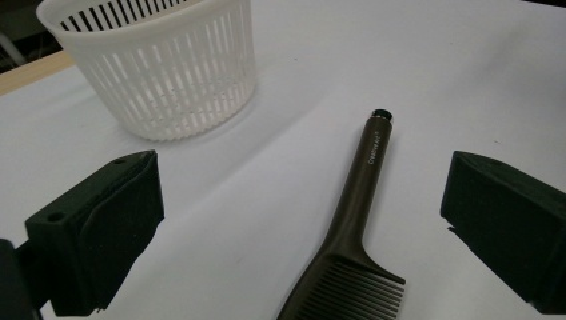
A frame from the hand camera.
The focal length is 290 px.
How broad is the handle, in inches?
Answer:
approx. 0.7 in
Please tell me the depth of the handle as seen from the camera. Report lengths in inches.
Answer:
approx. 6.2 in
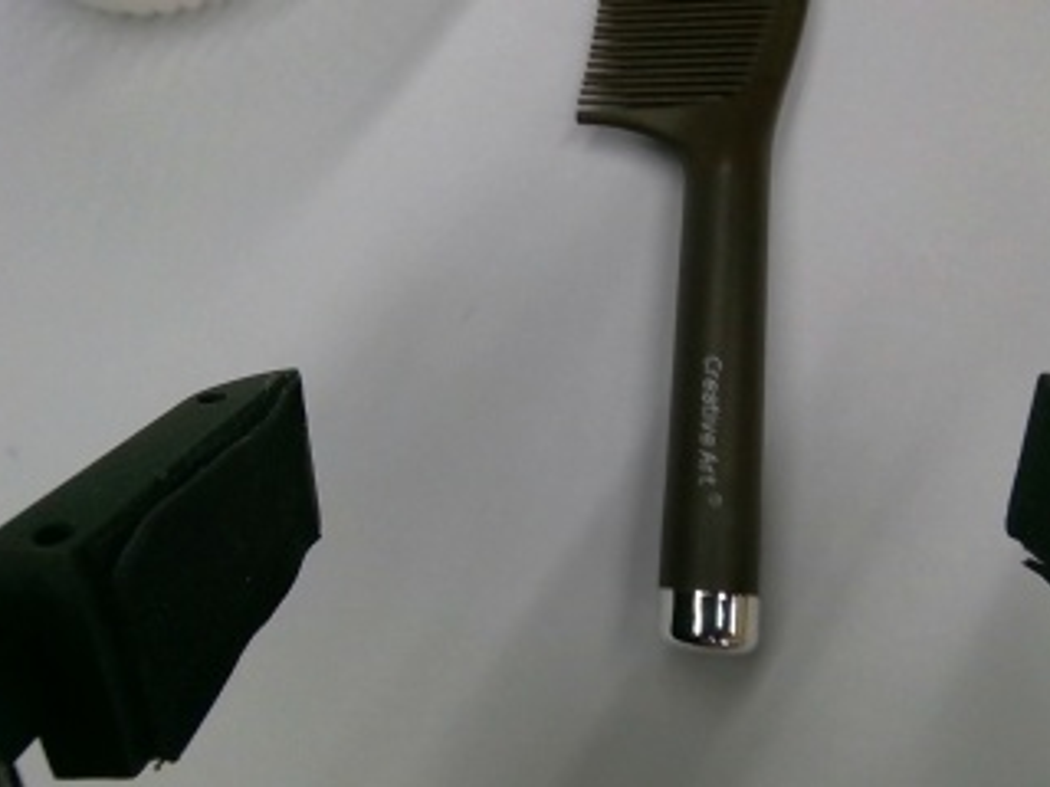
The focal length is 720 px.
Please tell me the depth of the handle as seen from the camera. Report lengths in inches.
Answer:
approx. 5.7 in
